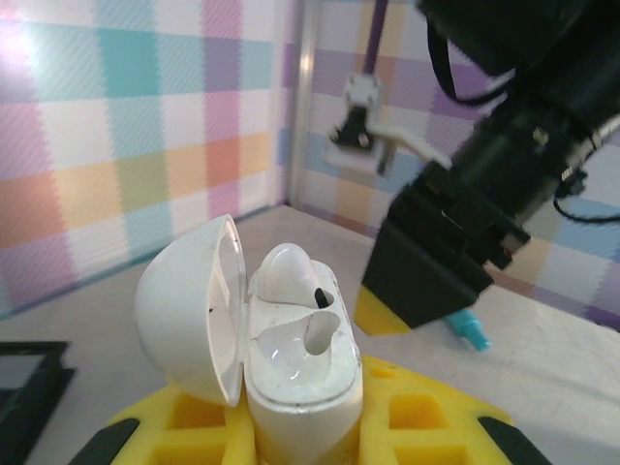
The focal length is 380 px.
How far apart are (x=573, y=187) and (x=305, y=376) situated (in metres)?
0.207

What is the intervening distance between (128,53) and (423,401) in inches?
23.95

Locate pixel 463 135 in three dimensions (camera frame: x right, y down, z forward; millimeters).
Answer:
(291, -180, 692)

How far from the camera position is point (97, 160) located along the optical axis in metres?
0.544

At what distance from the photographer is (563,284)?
0.667 m

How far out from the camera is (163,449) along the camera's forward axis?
0.179 ft

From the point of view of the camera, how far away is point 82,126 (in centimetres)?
51.4

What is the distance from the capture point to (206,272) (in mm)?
63

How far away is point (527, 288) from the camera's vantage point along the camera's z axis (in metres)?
0.705

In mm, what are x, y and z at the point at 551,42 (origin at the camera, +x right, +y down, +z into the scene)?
(112, -87, 171)

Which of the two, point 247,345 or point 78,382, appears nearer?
point 247,345

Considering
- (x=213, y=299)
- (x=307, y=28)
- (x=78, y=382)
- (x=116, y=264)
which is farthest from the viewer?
(x=307, y=28)

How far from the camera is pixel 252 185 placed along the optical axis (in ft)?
2.771

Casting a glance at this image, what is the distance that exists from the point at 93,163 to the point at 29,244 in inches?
5.44

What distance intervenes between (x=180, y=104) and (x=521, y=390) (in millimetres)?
640

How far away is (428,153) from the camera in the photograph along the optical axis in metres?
0.212

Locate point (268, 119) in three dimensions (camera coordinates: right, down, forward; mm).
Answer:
(-77, -246, 821)

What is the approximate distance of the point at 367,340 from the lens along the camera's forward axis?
1.657 feet

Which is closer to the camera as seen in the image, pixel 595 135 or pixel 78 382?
pixel 595 135

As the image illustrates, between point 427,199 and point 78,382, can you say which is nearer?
point 427,199

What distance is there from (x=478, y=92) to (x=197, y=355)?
2.389ft

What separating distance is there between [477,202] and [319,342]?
13.5cm

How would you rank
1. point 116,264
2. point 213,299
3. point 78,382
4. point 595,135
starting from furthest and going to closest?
point 116,264 > point 78,382 > point 595,135 > point 213,299
